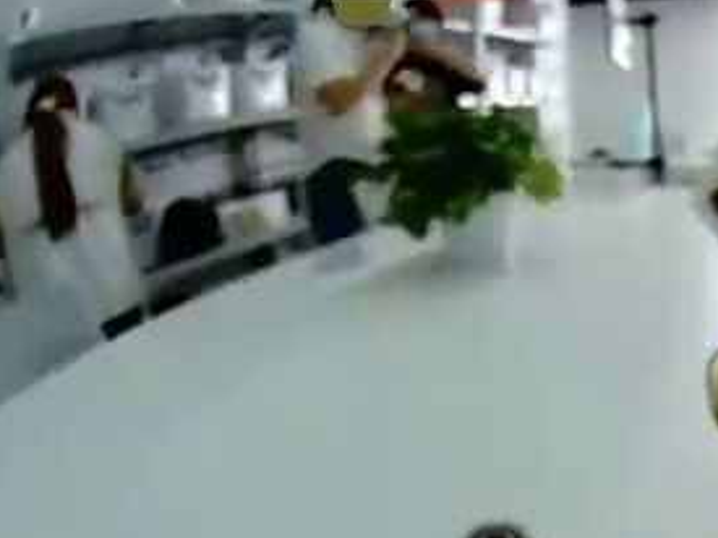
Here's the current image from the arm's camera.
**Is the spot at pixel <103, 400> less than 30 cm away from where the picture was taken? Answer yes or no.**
no

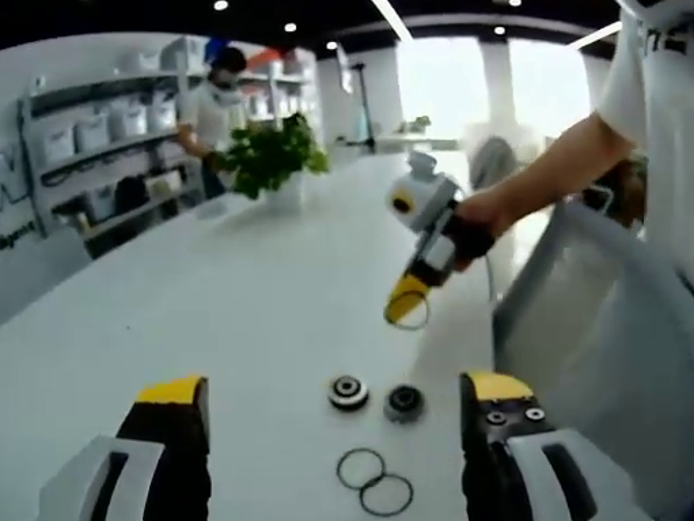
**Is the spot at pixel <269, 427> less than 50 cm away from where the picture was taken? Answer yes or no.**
yes

